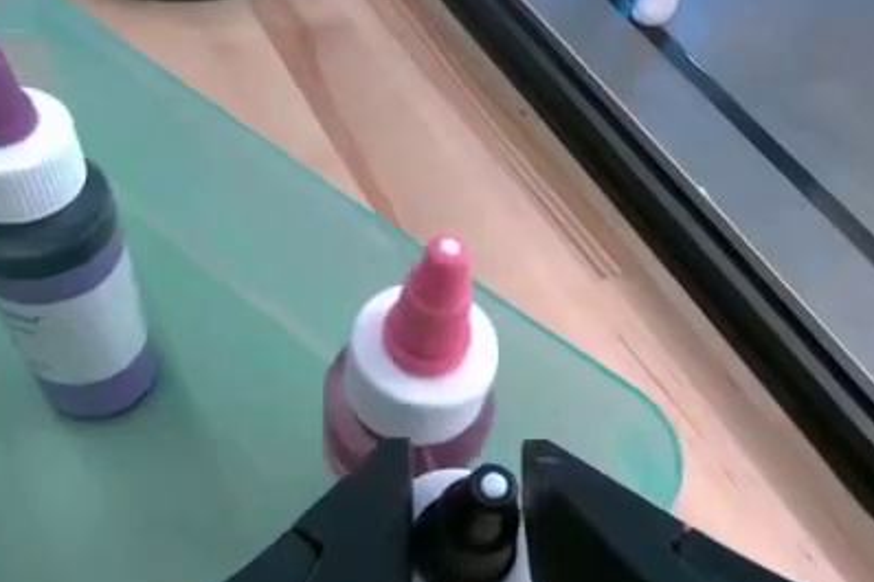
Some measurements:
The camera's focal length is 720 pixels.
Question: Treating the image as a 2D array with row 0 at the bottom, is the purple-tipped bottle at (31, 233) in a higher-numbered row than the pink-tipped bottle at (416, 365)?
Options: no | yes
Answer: yes

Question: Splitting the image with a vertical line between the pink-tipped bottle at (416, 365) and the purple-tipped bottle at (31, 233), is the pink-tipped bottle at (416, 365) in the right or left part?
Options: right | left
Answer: right

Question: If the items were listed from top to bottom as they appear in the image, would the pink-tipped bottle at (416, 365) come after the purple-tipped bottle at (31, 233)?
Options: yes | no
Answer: yes

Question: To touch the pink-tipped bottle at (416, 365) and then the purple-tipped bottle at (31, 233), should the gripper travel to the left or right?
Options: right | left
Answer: left

